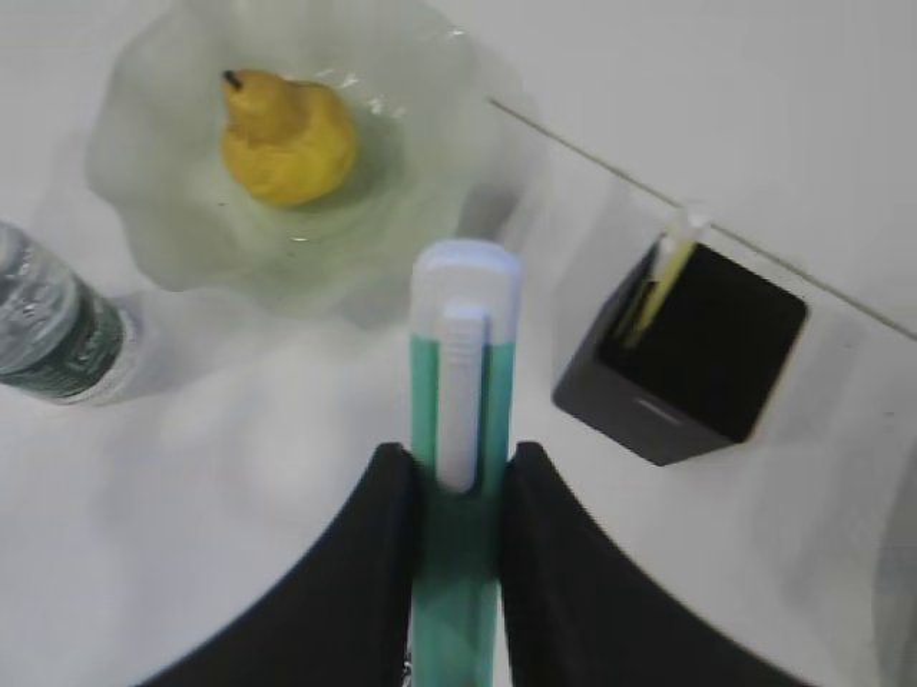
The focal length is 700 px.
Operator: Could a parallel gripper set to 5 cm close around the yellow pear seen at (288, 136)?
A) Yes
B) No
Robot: B)
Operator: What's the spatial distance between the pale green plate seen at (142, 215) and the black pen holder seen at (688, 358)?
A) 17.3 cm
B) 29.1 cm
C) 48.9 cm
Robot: B)
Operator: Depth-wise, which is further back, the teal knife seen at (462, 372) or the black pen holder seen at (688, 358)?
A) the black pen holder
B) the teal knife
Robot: A)
